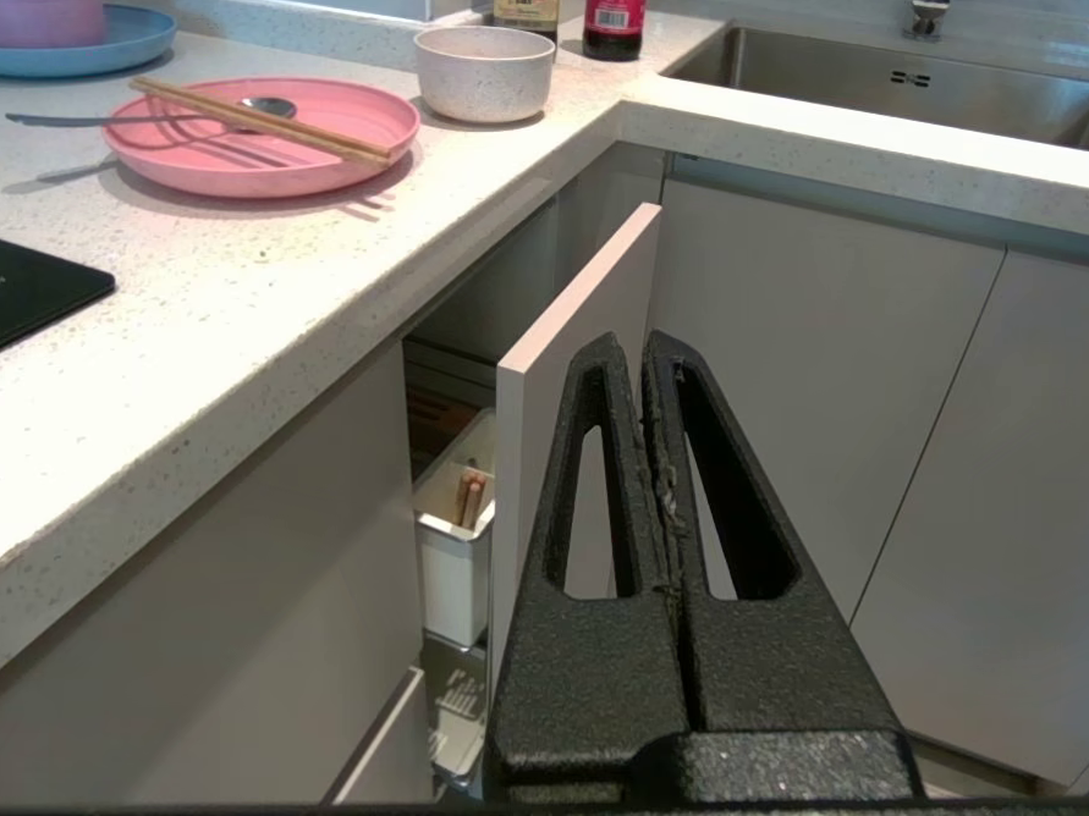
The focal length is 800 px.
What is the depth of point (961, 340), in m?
0.761
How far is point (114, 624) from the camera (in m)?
0.338
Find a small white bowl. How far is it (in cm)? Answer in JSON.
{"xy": [488, 62], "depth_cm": 59.3}
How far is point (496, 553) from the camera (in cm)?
59.8
